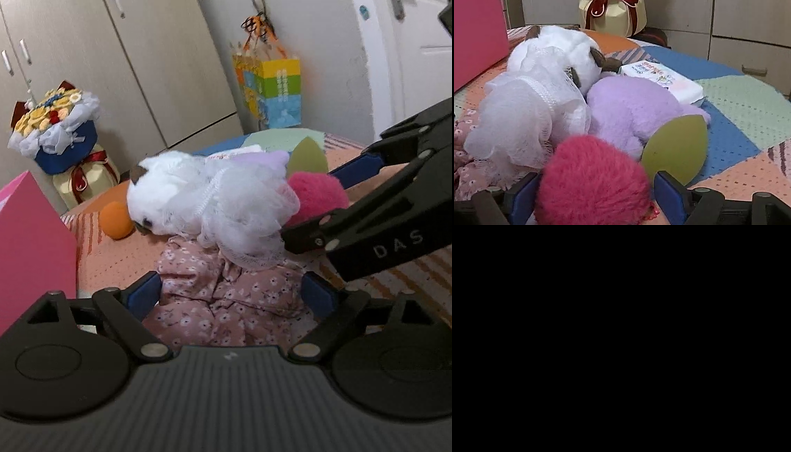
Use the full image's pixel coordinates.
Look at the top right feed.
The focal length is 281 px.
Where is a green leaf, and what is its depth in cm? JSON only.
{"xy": [675, 146], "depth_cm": 16.3}
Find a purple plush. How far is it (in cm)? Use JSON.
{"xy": [630, 109], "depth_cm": 19.9}
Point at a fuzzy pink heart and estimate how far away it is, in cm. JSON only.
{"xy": [593, 199], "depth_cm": 13.0}
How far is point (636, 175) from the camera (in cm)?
14.0
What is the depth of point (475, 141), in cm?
14.2
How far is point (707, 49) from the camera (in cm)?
88.8
